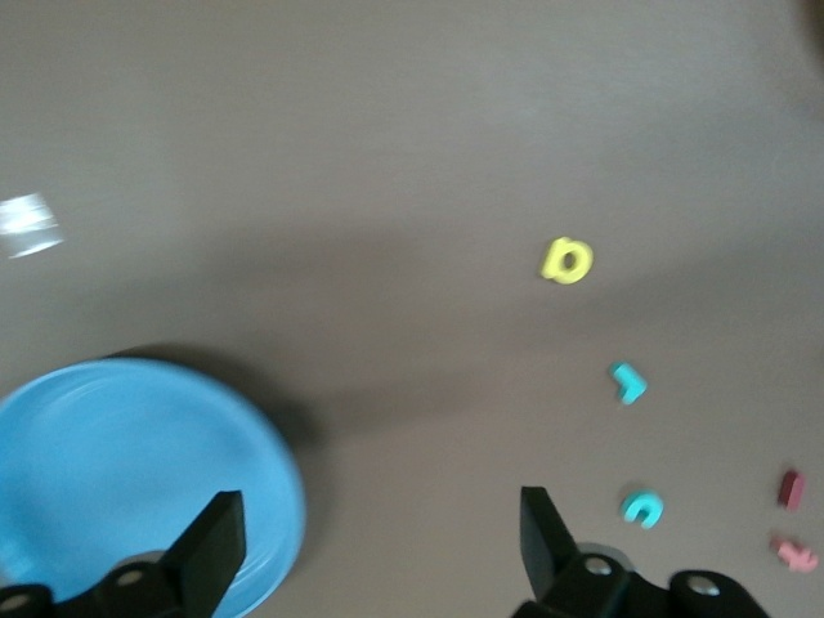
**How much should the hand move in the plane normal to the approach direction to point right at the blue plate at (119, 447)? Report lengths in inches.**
Go 7.2 inches left and 1.5 inches down.

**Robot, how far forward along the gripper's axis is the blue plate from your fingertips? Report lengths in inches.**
About 6.0 inches along the axis.

